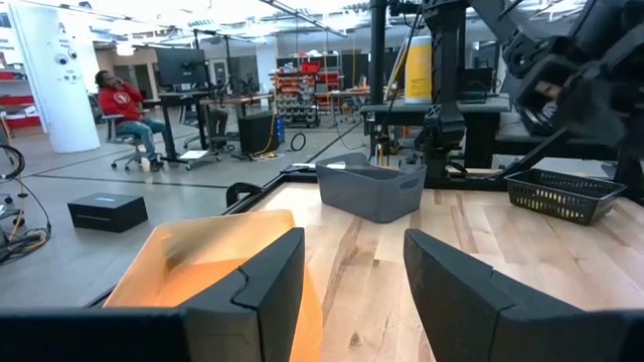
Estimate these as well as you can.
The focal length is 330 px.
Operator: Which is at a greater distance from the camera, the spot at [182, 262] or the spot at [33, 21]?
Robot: The spot at [33, 21].
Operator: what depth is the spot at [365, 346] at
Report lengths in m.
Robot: 0.32m.
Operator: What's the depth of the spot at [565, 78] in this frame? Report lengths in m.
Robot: 0.37m.
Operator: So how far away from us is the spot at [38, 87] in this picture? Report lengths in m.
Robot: 3.75m.
